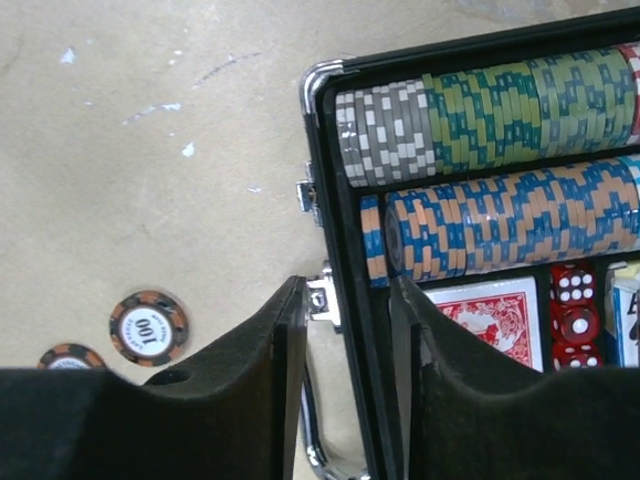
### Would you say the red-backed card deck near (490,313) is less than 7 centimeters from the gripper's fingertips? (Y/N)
N

